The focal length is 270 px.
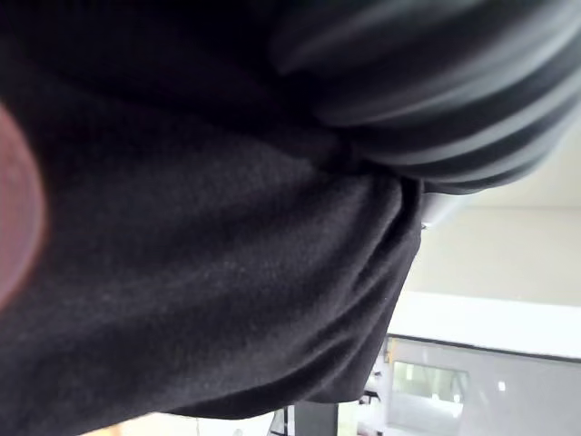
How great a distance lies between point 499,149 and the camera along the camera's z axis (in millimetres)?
69

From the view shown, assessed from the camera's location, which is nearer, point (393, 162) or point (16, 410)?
point (16, 410)

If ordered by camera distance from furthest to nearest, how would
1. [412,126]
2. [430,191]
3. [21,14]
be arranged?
1. [430,191]
2. [412,126]
3. [21,14]

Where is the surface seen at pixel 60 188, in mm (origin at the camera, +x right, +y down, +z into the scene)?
(-41, -7, 48)

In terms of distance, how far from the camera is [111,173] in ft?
0.167

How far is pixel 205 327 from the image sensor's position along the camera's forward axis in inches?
2.36

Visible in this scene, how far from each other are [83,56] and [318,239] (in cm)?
5.8

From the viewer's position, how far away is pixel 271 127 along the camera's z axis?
6.3 centimetres

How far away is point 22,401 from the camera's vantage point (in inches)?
1.75

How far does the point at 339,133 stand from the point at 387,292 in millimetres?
52

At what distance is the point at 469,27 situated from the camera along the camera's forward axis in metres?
0.045

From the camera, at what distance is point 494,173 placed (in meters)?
0.075

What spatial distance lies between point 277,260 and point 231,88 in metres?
0.040

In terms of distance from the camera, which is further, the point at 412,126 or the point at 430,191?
the point at 430,191

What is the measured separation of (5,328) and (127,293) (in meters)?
0.018

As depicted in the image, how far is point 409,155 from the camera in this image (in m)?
0.069

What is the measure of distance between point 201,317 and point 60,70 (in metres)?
0.053

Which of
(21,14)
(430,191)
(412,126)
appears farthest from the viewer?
(430,191)

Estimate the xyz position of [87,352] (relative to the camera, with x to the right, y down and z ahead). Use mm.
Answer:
(-39, 24, 51)

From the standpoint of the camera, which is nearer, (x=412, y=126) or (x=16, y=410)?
(x=16, y=410)

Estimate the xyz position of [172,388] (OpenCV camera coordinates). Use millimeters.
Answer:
(-26, 33, 56)

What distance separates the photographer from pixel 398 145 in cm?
6.7
